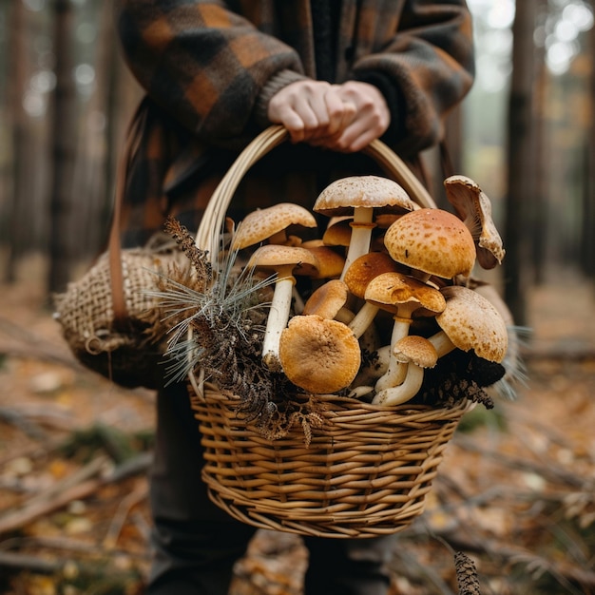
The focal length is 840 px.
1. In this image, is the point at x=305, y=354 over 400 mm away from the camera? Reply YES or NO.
YES
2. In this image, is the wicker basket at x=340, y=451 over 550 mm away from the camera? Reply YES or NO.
YES
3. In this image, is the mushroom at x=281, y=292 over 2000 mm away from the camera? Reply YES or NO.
NO
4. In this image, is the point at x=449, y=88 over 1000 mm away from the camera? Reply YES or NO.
YES
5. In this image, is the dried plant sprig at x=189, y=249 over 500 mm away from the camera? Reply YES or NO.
YES
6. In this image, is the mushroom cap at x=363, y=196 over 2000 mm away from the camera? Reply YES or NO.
NO
